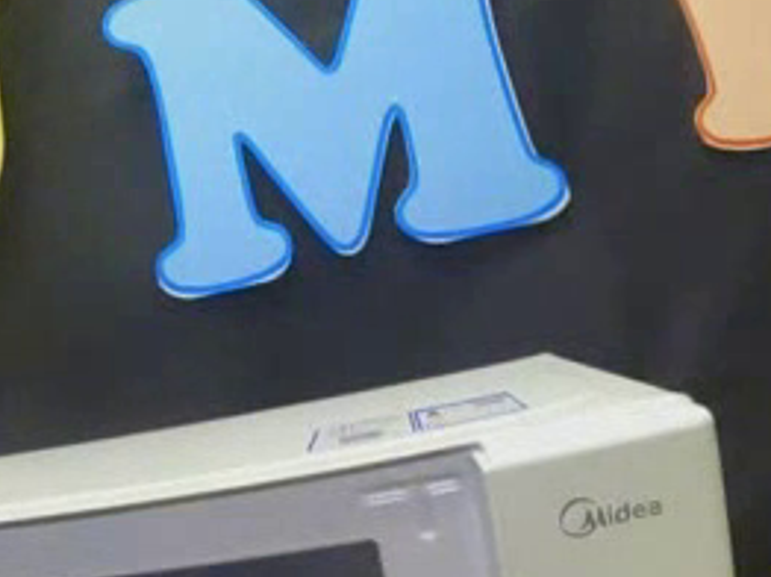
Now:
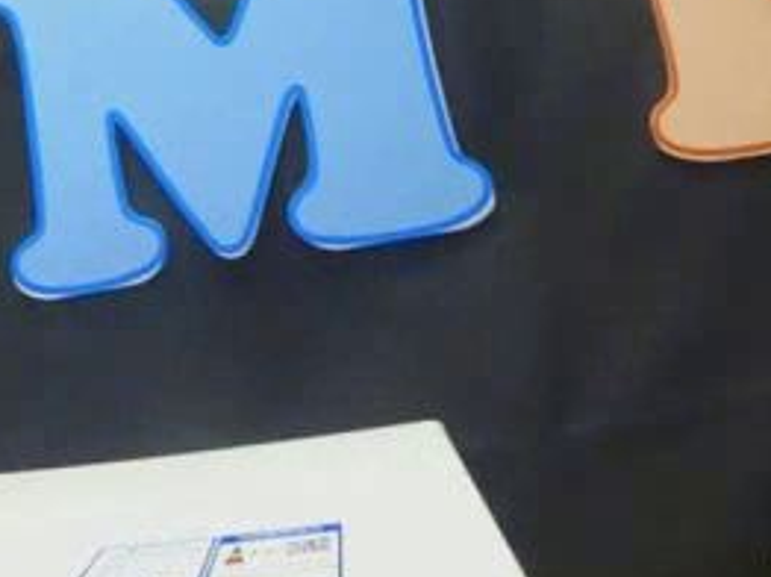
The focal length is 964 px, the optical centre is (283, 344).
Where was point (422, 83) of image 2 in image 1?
[501, 99]
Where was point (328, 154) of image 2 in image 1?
[426, 162]
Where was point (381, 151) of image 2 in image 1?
[471, 158]
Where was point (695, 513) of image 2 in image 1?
[770, 453]
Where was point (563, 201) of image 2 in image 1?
[627, 192]
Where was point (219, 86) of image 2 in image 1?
[329, 109]
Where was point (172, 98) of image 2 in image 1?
[289, 121]
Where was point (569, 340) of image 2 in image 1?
[645, 307]
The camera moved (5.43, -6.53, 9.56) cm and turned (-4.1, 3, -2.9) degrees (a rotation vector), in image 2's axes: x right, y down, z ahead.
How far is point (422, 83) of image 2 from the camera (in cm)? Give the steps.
In image 1: (501, 99)
Lens distortion: too large to triangulate
Depth ≈ 60.6 cm
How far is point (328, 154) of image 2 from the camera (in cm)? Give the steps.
In image 1: (426, 162)
Lens distortion: too large to triangulate
Depth ≈ 61.8 cm
